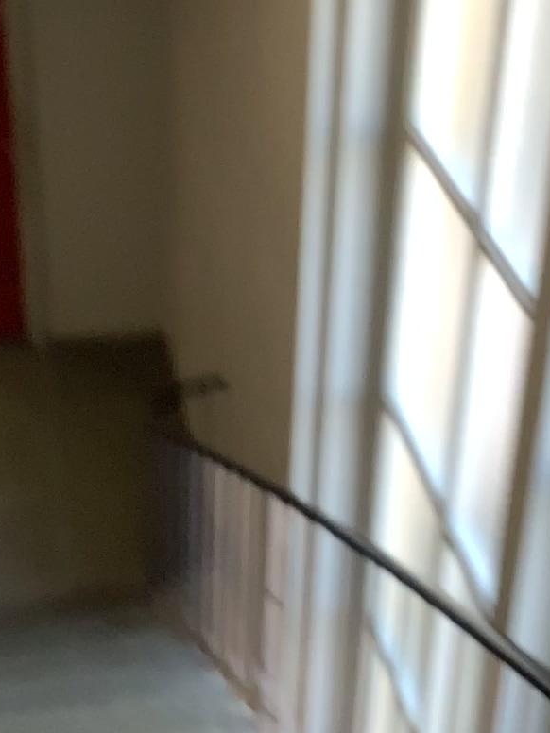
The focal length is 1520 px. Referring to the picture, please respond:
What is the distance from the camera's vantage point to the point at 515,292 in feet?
11.4

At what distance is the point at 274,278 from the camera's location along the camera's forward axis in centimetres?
495

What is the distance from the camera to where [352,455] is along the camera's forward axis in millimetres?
4944

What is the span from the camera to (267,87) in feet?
15.8

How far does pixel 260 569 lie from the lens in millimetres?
4647

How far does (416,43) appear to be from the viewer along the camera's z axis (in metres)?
4.04

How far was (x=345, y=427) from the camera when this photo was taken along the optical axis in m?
4.91

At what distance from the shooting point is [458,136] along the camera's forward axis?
3747mm
